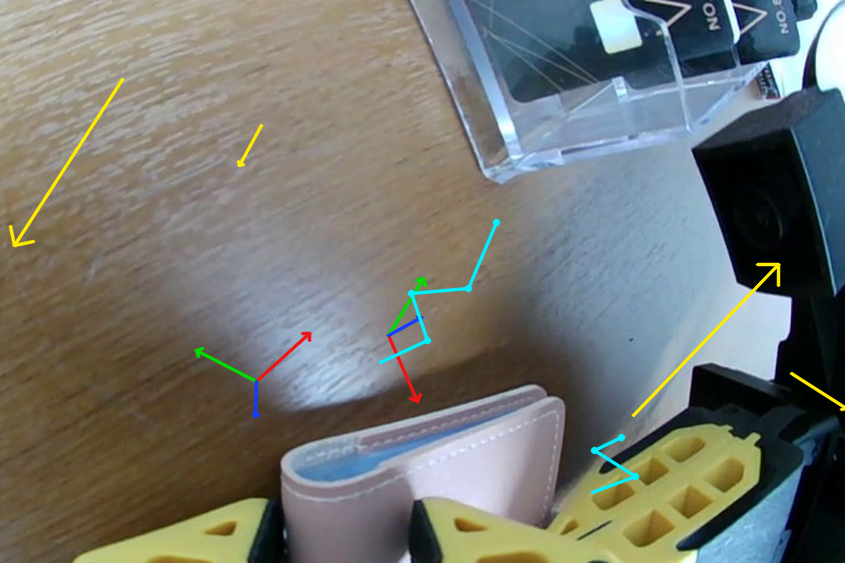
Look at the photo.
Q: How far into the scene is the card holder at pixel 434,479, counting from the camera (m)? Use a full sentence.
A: The card holder at pixel 434,479 is at a depth of 0.091 m.
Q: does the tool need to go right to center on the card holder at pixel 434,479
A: Yes.
